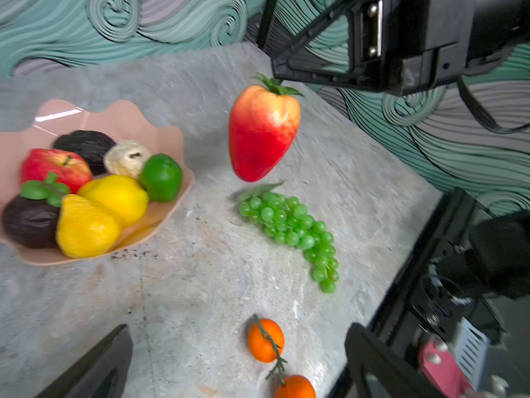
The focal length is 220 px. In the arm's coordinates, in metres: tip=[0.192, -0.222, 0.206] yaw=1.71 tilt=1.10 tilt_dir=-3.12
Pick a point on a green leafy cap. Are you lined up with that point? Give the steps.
Green leafy cap: at (35, 190)
Going straight down, the gripper lands at: (198, 362)
Offset right in the image: about -0.177 m
Offset up in the image: about 0.128 m
Image right, in the arm's axes = (cos(yaw), sin(yaw)) = (cos(1.71), sin(1.71)) = (-0.139, 0.990)
Image up, in the arm's axes = (-sin(yaw), cos(yaw)) = (-0.990, -0.139)
Move = offset right * image right + offset up * image up = -0.177 * (-0.139, 0.990) + 0.128 * (-0.990, -0.139) = (-0.102, -0.193) m
Target = tip + move = (0.192, -0.222) + (-0.102, -0.193) = (0.090, -0.415) m
Distance to move = sqrt((-0.102)^2 + (-0.193)^2) = 0.218 m
Lined up (within 0.02 m)? 0.218 >= 0.02, so no
